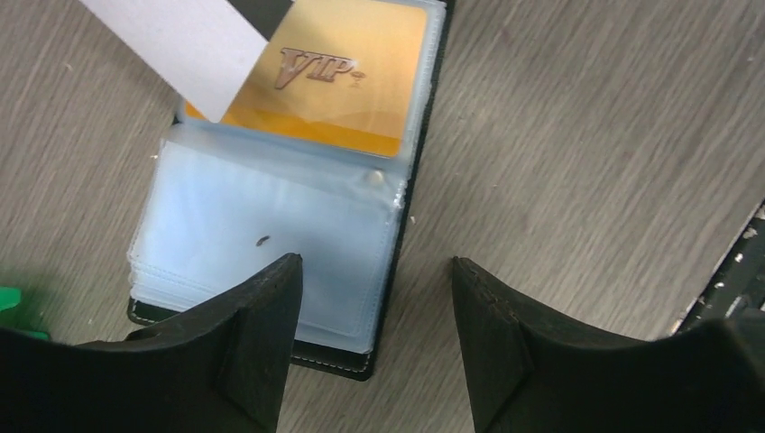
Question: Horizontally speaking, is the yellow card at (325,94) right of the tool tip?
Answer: No

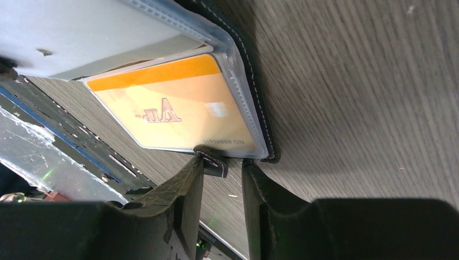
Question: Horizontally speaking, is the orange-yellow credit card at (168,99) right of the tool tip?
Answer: No

